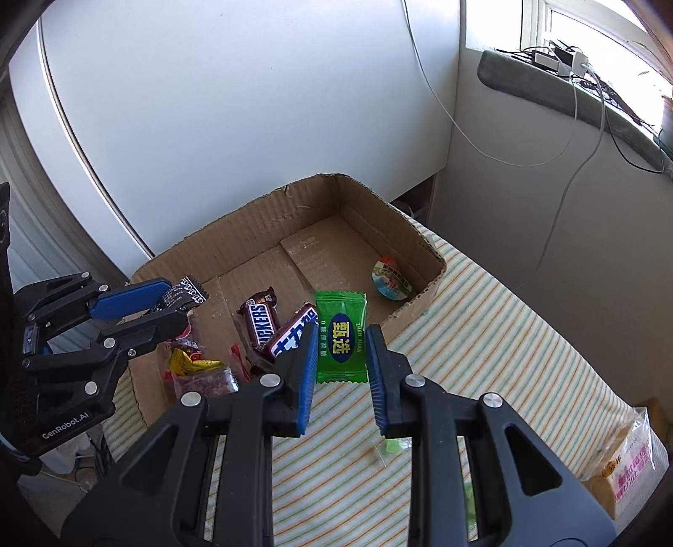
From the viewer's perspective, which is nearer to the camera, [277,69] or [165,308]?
[165,308]

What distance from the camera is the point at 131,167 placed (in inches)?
6.97

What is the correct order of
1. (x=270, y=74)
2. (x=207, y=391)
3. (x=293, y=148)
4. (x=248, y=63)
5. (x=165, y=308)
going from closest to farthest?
(x=165, y=308) < (x=207, y=391) < (x=248, y=63) < (x=270, y=74) < (x=293, y=148)

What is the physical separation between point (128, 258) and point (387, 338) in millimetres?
282

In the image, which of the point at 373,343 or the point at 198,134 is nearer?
the point at 373,343

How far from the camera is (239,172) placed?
27.2 cm

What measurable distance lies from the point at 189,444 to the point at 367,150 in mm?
419

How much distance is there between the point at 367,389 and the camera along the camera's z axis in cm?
18.9

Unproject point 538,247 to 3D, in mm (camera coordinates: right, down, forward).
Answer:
(441, -42, 449)

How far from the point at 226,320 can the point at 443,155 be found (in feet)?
1.866

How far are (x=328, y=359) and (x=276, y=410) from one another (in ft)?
0.158

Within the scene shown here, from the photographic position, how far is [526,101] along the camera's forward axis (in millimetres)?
308

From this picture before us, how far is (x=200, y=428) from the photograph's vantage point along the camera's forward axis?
0.181ft

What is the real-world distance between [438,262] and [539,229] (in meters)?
0.436

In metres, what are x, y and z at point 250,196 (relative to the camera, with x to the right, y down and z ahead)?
(-0.110, -0.087, 0.302)

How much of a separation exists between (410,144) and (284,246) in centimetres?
33.1

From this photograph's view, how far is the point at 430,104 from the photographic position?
400 millimetres

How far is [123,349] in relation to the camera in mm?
89

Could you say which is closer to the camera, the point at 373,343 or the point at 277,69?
the point at 373,343

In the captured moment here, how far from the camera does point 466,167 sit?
1.722ft

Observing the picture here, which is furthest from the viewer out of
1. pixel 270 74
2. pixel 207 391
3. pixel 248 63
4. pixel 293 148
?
pixel 293 148

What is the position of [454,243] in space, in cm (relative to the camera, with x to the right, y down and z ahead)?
(33.4, -6.5, 69.5)

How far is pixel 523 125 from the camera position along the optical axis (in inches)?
13.52
